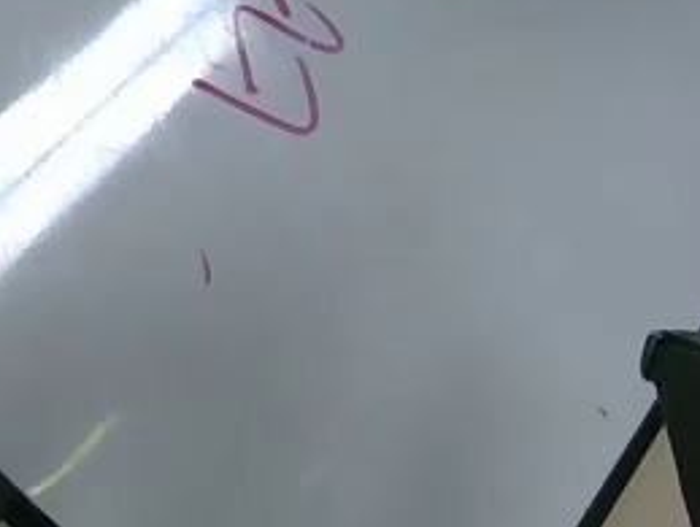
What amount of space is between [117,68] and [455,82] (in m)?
0.069

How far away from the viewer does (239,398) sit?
6.86 inches

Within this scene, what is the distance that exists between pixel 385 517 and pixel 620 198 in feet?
0.283

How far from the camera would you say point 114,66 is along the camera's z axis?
0.581 ft

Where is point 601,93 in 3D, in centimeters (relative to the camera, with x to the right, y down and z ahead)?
(5.2, -3.6, 23.0)

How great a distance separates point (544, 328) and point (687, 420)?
104 mm

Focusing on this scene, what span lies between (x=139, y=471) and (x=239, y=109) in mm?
66

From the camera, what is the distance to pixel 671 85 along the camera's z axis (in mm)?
240

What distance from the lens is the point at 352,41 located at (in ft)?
0.664

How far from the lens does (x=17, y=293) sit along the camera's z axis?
159 mm

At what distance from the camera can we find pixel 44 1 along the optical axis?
0.173 m

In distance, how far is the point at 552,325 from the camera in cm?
20.9

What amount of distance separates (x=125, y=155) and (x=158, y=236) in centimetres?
1.5

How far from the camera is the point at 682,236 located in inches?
9.10

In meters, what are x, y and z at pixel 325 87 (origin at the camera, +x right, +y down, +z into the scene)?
(-0.005, -0.032, 0.197)

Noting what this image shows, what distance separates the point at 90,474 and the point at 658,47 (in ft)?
0.509

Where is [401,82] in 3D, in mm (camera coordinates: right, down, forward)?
(9, -35, 206)

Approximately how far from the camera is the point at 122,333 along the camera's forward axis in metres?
0.167
